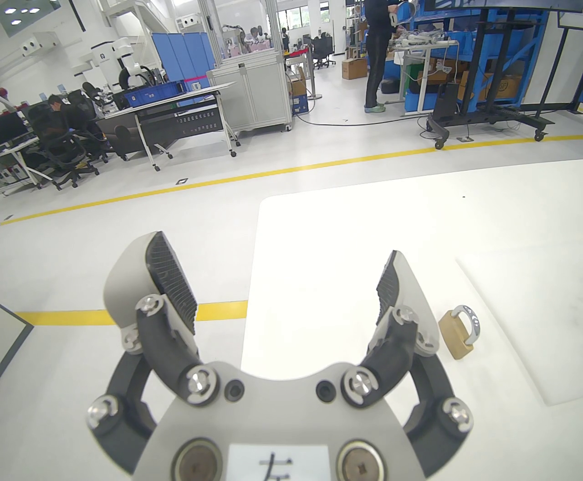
What's the spatial distance between the spot at (74, 405) and the spot at (510, 379)?
Options: 75 centimetres | 155 centimetres | 320 centimetres

155 centimetres

What depth would a depth sensor at the camera report for the spot at (510, 379)?
Options: 21 centimetres | 14 centimetres | 33 centimetres

21 centimetres

Checking: how far is the spot at (460, 161) from my camera right now?
Options: 82 centimetres | 172 centimetres

172 centimetres

Along the viewing direction, how far away is the spot at (74, 405)?
Options: 385 centimetres | 188 centimetres | 92 centimetres

92 centimetres

Depth of the spot at (402, 121) from the viewer?
Options: 95 centimetres | 247 centimetres | 153 centimetres

247 centimetres

